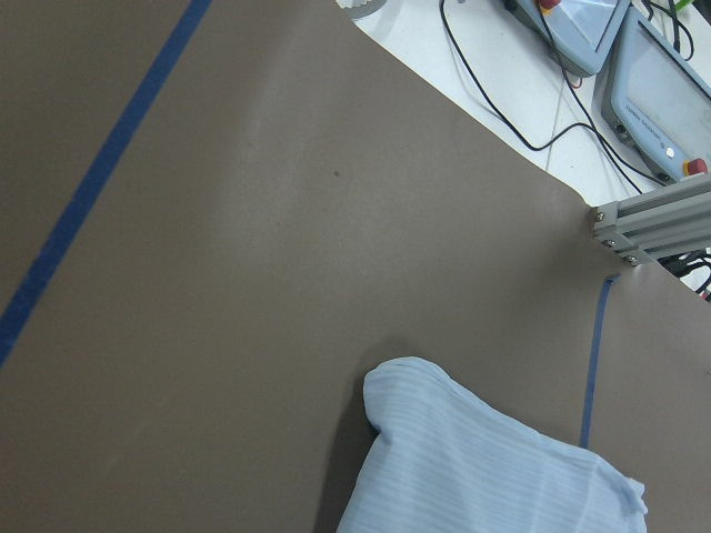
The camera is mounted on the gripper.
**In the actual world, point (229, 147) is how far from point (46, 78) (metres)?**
0.097 m.

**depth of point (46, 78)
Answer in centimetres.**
26.0 cm.

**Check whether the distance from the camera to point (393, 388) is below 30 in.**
Yes.

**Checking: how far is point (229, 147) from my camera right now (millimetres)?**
305 mm.

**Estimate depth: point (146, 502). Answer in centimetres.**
24.6 cm.

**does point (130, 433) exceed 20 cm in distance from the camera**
Yes.

